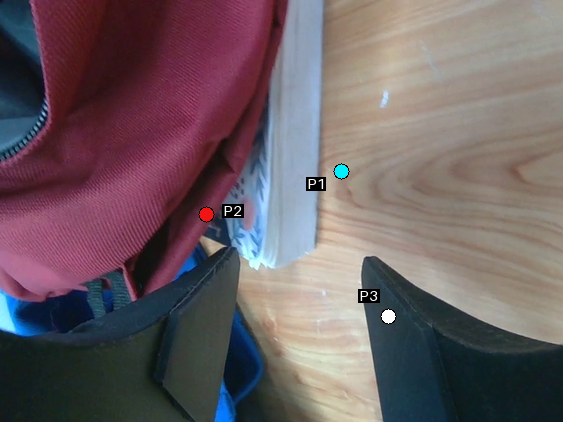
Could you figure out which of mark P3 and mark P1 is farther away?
mark P1

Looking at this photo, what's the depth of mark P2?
about 155 millimeters

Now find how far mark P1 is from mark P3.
about 90 millimeters

